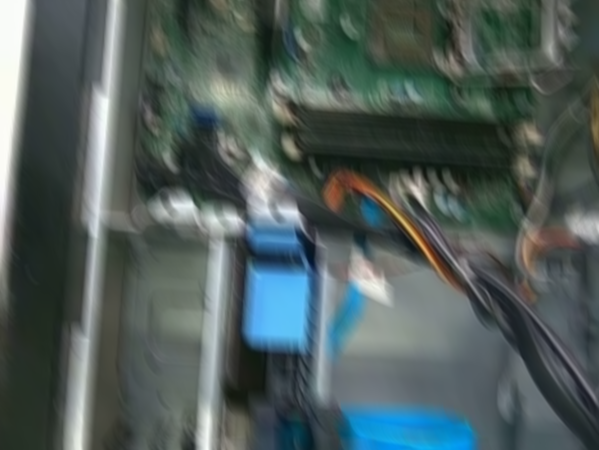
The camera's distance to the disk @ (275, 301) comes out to 17.1 cm.
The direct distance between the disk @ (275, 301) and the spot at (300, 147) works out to 14.3 cm.
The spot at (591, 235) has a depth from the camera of 26.7 cm.
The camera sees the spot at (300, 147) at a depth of 29.5 cm.
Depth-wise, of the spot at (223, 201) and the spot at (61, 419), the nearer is the spot at (61, 419).
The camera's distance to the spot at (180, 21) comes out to 31.3 cm.
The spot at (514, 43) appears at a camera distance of 33.7 cm.
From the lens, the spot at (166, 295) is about 31.8 cm away.
